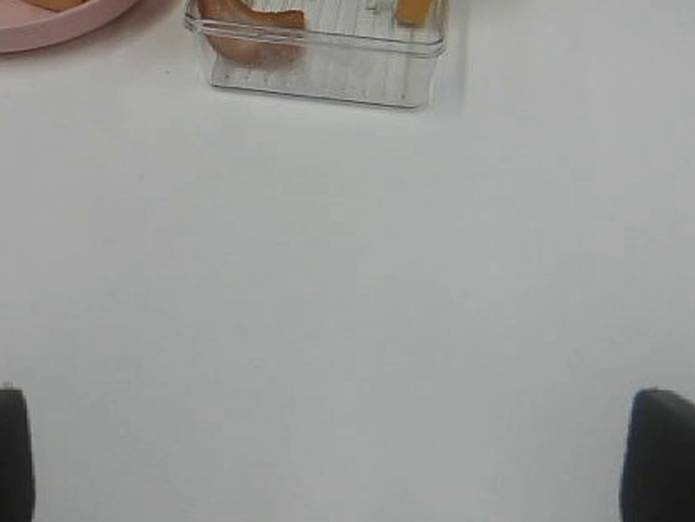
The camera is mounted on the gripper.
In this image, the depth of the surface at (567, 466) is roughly 336 mm.
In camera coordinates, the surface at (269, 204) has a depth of 401 mm.
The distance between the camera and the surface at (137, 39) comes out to 462 mm.
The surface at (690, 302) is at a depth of 380 mm.
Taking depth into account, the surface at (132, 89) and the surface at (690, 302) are 296 mm apart.
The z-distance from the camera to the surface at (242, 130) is 427 mm.
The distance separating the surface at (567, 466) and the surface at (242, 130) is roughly 224 mm.
